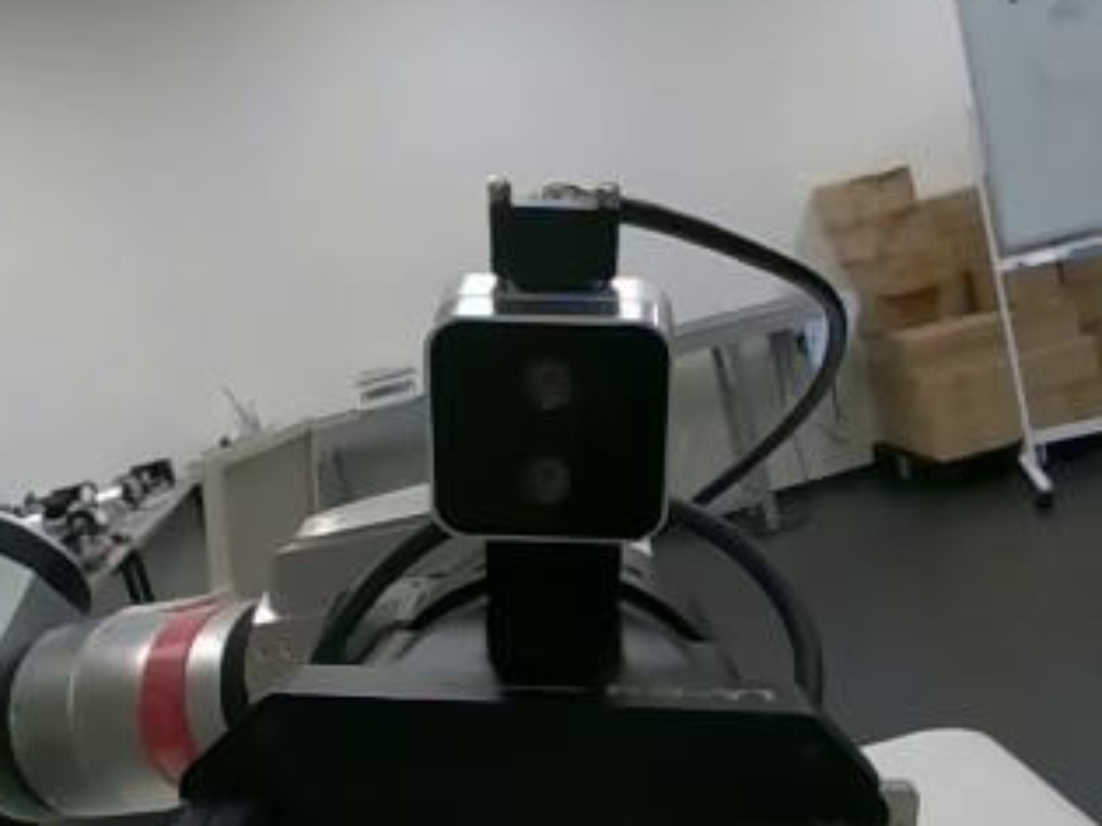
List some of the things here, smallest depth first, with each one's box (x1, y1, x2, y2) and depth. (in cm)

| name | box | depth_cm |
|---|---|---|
| black camera | [427, 186, 672, 542] | 23.2 |
| brown cardboard box | [1004, 262, 1067, 308] | 447.3 |
| brown cardboard box | [871, 357, 1018, 462] | 455.5 |
| brown cardboard box | [920, 189, 987, 245] | 460.7 |
| brown cardboard box | [812, 168, 917, 238] | 461.2 |
| brown cardboard box | [857, 273, 973, 340] | 476.5 |

